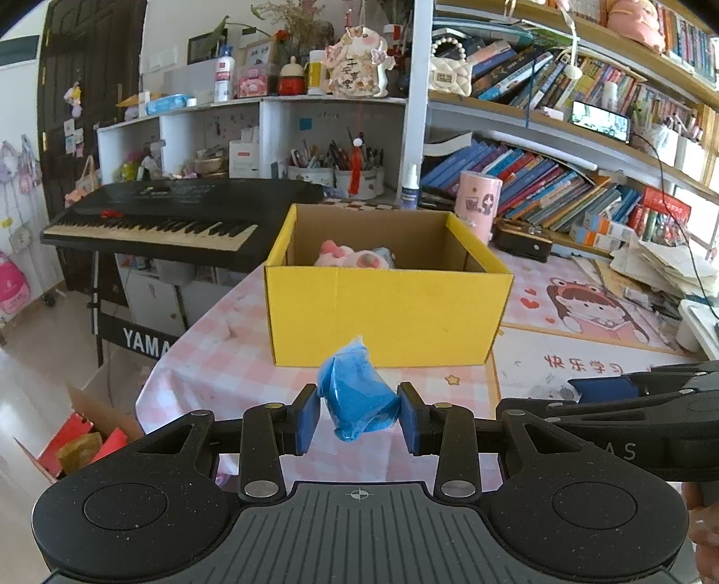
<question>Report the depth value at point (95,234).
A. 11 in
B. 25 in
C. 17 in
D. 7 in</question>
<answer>B. 25 in</answer>
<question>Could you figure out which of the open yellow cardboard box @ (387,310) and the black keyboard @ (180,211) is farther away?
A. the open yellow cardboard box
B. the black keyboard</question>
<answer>B. the black keyboard</answer>
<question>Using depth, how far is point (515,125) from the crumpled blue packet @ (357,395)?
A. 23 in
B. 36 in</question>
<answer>B. 36 in</answer>
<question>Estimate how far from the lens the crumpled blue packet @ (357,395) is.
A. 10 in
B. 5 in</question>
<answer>B. 5 in</answer>
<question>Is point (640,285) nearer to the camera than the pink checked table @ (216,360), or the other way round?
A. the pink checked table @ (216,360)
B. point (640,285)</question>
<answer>A. the pink checked table @ (216,360)</answer>
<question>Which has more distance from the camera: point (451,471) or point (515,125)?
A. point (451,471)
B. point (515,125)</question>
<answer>B. point (515,125)</answer>
